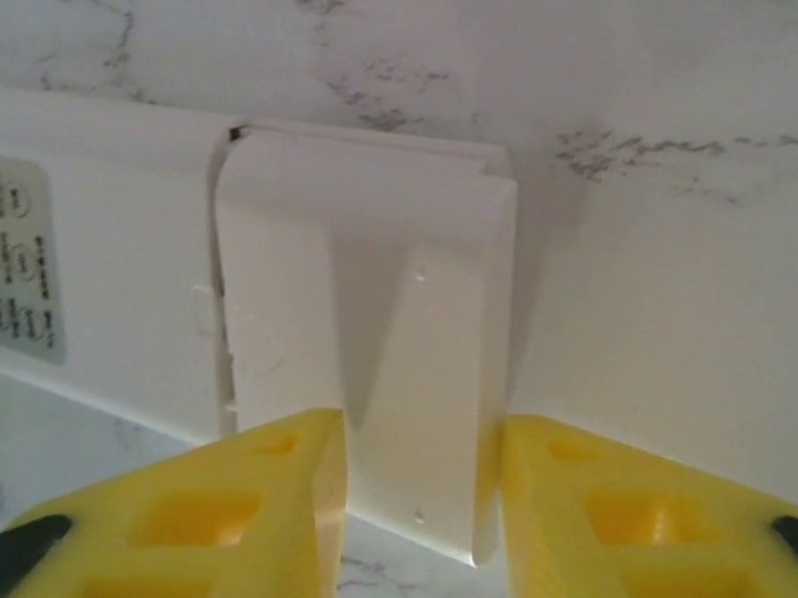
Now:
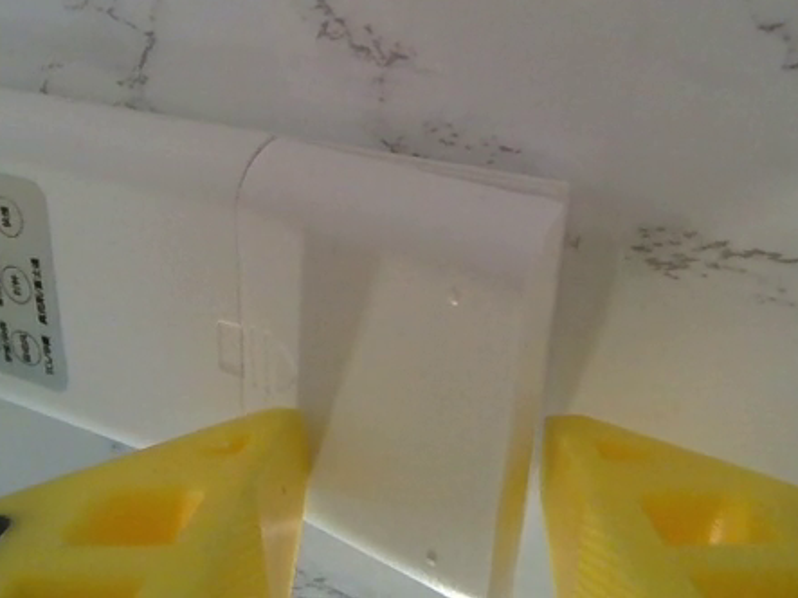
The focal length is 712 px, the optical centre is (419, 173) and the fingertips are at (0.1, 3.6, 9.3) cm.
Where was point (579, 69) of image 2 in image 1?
out of view
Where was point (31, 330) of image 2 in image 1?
[35, 306]
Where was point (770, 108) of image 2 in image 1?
[659, 3]
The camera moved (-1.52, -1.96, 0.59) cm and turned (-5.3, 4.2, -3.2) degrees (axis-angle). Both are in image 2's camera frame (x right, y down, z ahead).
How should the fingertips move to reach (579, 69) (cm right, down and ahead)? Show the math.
Match in image 1: out of view, so can't triangulate
Depth by eye ≈ 8.6 cm
Right of the camera = (x − centre x) × depth / focal length = (579 − 419) × 8.6 / 712 = 1.9 cm
Down from the camera = (y − centre y) × depth / focal length = (69 − 173) × 8.6 / 712 = -1.3 cm
From the fingertips = (right, down, depth) − fingertips = (1.9, -1.3, 8.6) − (0.1, 3.6, 9.3) = (1.8, -4.9, -0.7) cm
Between the fingers? no
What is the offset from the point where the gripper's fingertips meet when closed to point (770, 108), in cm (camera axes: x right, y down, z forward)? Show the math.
Match in image 1: (659, 3)
Lens distortion: small
Without the rotation = (659, 3) rotated by (5.3, -4.2, 3.2) degrees = (618, -51)
Disparity in y = -51 − 108 = -159 px
Pixels from centre = -51 − 173 = -224 px
Depth = (focal length × move down − pixels from centre × move ahead) / disparity = (712 × (-1.96) − (-224) × 0.59) / (-159) = (-1395.52 − (-132.16)) / (-159) = -1263.36 / (-159) = 7.9 cm
Right of the camera = (x − centre x) × depth / focal length = (770 − 419) × 7.9 / 712 = 3.9 cm
Down from the camera = (y − centre y) × depth / focal length = (108 − 173) × 7.9 / 712 = -0.7 cm
From the fingertips = (right, down, depth) − fingertips = (3.9, -0.7, 7.9) − (0.1, 3.6, 9.3) = (3.8, -4.3, -1.4) cm
Between the fingers? no
